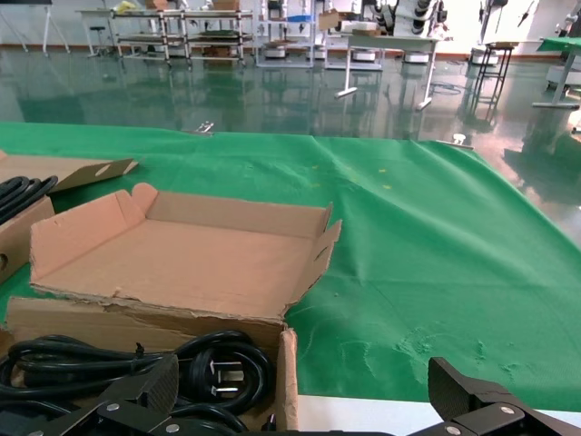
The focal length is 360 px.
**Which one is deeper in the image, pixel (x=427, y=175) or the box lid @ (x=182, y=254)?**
Pixel (x=427, y=175) is farther.

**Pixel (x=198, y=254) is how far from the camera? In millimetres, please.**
It's 371mm away.

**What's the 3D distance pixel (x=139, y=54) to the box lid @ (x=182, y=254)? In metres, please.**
Roughly 5.761m in a straight line.

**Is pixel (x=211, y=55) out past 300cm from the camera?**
Yep

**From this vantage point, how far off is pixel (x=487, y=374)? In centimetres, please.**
The depth is 27.3cm.

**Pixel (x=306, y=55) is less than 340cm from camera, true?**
Nope

